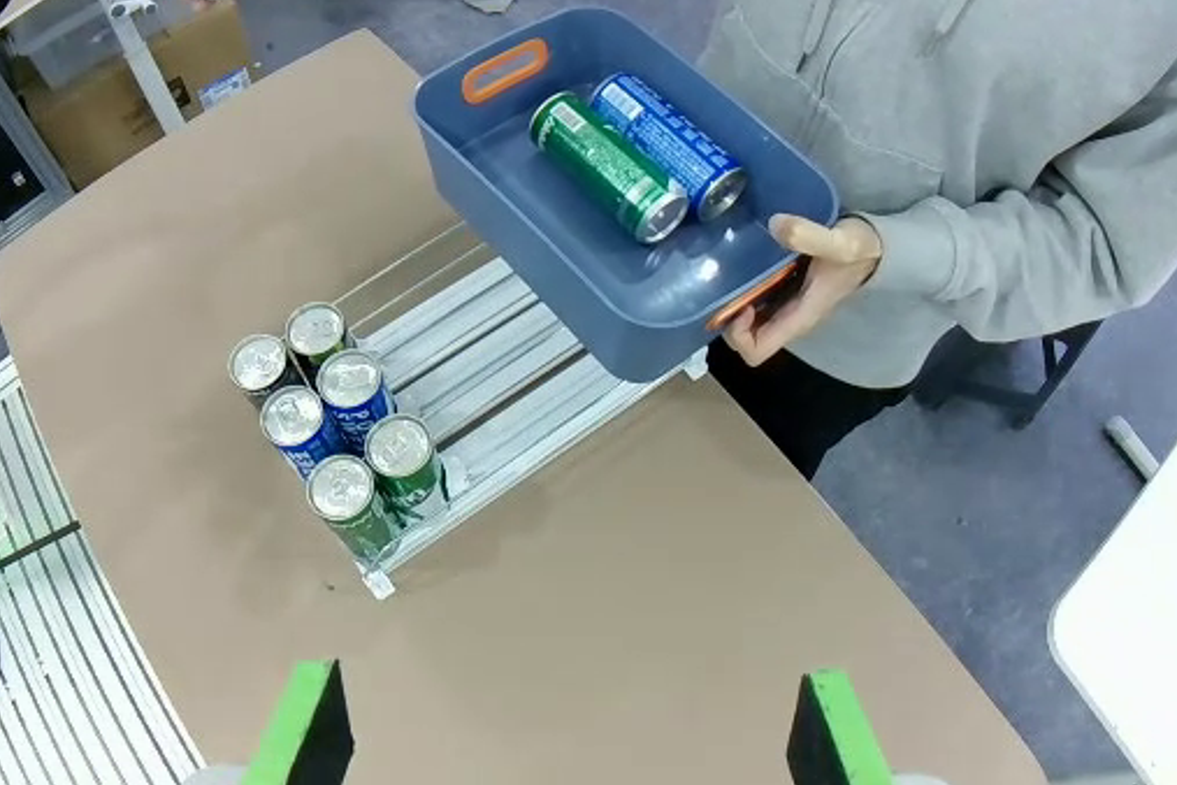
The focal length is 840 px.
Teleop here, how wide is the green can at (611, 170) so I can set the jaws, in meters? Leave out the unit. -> 0.049
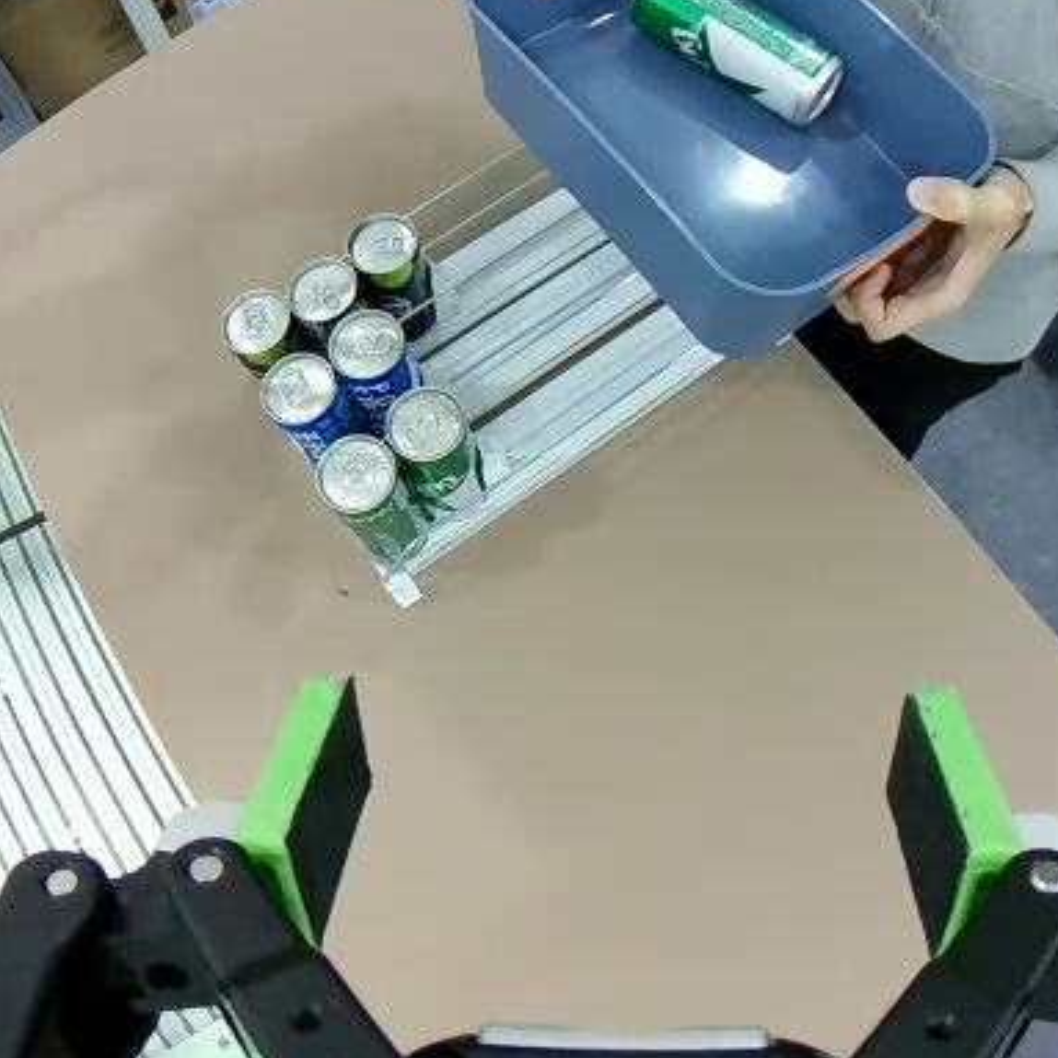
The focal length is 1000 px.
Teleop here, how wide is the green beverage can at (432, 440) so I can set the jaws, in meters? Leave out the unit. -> 0.048
